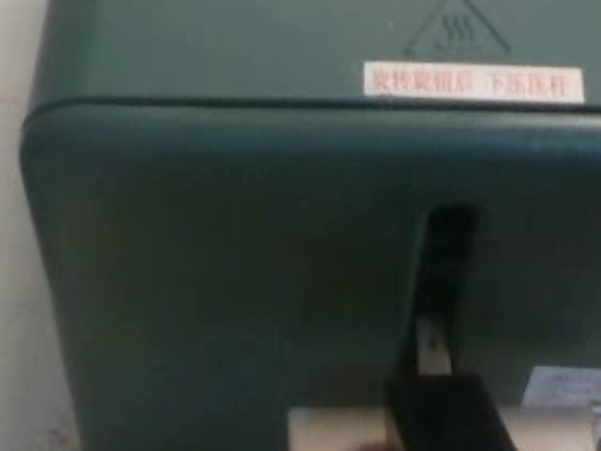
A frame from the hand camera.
> Locate a lever with one point.
(445, 413)
